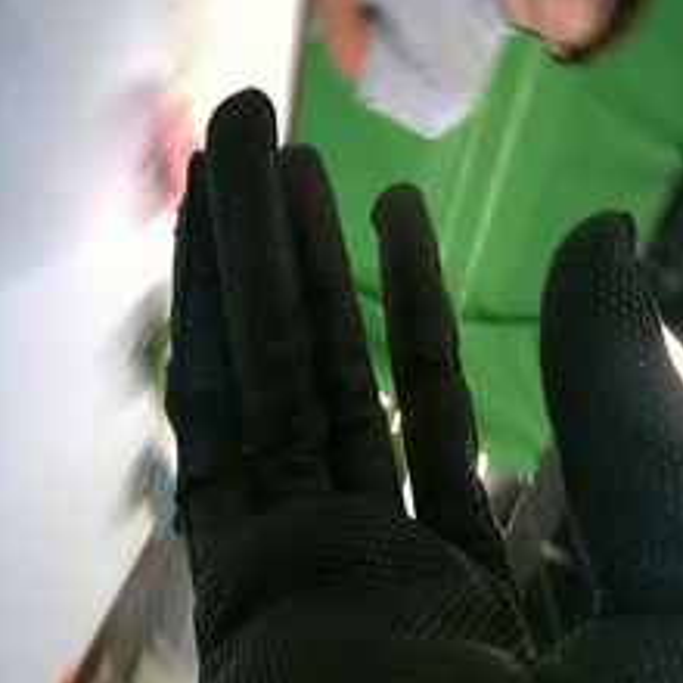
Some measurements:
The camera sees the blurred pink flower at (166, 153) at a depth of 19.8 cm.
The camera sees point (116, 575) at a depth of 25.4 cm.
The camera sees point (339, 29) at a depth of 75.5 cm.
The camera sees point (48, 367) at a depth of 15.7 cm.
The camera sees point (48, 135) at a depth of 13.1 cm.
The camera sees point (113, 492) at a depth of 22.8 cm.
